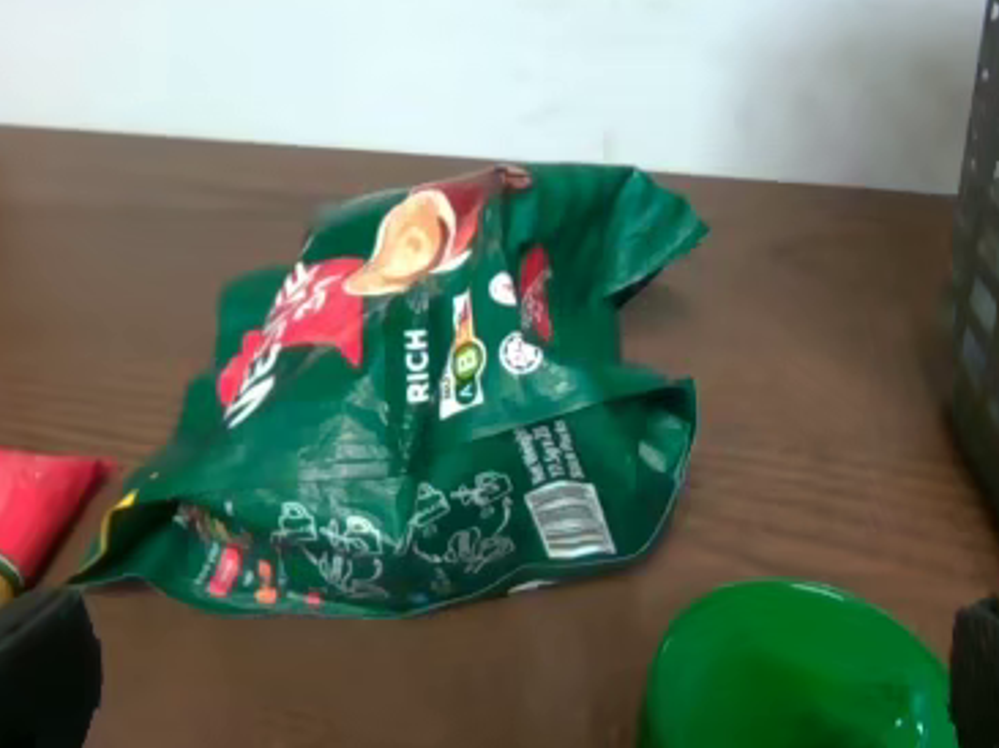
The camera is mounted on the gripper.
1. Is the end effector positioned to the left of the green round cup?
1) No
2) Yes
2
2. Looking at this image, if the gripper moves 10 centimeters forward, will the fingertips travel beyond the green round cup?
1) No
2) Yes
2
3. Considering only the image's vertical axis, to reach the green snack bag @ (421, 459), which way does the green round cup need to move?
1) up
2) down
1
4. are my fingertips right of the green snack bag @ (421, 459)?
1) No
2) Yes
2
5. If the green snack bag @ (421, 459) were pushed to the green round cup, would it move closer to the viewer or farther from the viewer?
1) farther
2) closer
2
